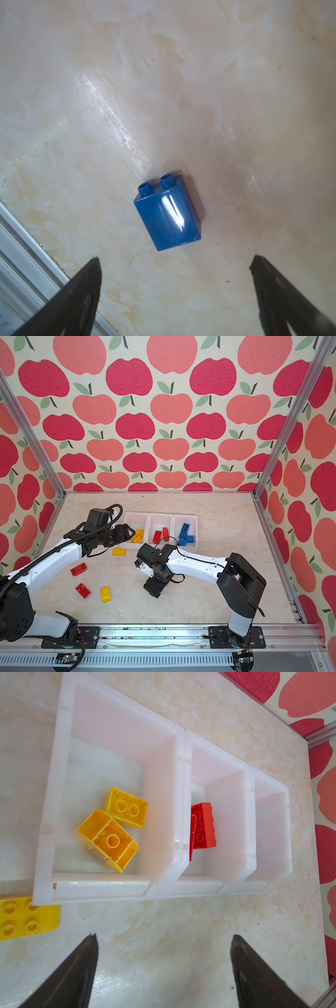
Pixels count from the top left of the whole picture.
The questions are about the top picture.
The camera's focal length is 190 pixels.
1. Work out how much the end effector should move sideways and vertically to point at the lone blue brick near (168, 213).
0.003 meters to the left / 0.007 meters up
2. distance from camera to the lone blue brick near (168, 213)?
0.118 meters
